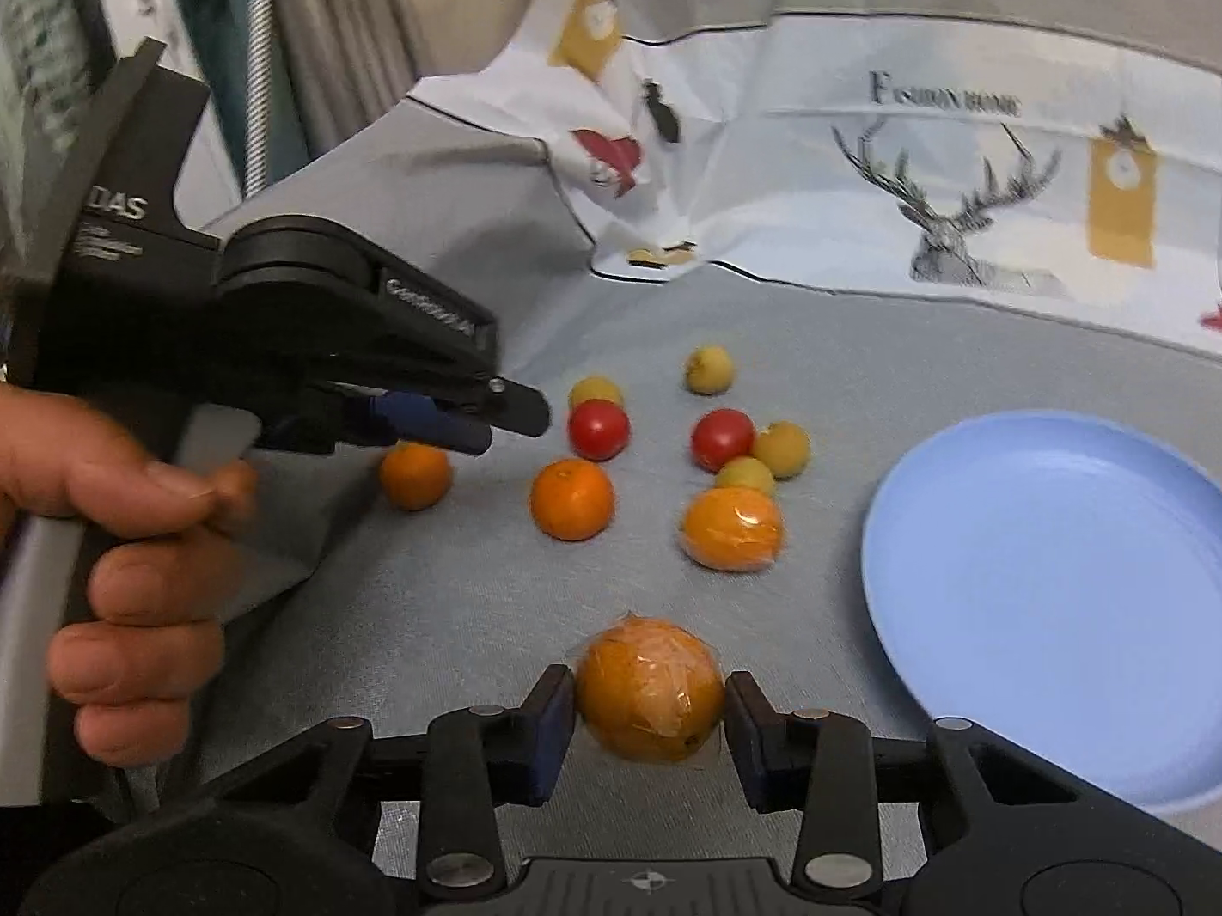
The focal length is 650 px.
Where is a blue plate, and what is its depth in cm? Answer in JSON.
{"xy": [1069, 591], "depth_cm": 22.4}
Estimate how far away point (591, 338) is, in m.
0.407
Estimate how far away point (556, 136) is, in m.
0.395
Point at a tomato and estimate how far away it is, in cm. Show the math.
Position in the image: (725, 436)
Endpoints: (692, 453), (751, 420)
Span in the image = √((751 − 692)² + (453 − 420)²) = 68 px
Real span ≈ 3.3 cm
Depth = focal length × real span / span in the image = 650 × 3.3 / 68 = 31.5 cm
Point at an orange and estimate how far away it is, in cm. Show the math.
Position in the image: (572, 494)
Endpoints: (529, 500), (614, 500)
Span in the image = 614 − 529 = 85 px
Real span ≈ 3.9 cm
Depth = focal length × real span / span in the image = 650 × 3.9 / 85 = 29.8 cm
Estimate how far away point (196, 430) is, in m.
0.131
